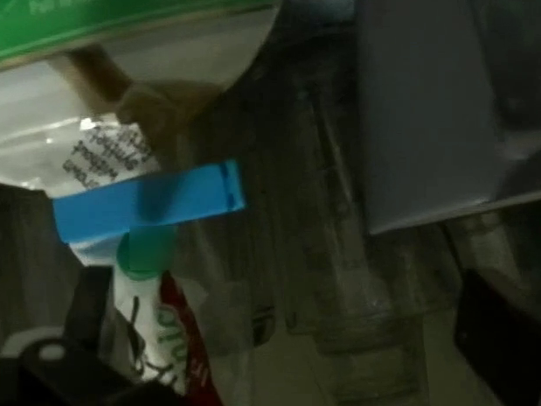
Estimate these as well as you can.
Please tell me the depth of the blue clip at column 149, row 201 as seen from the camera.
roughly 163 millimeters
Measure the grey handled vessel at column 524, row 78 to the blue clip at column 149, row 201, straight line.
roughly 100 millimeters
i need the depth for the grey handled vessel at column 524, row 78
roughly 177 millimeters
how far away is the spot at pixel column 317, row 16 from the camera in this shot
roughly 289 millimeters
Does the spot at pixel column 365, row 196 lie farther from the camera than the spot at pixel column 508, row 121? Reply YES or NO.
YES
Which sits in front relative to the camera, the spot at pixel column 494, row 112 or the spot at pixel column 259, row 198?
the spot at pixel column 494, row 112
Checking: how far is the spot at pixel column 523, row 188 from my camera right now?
roughly 174 millimeters
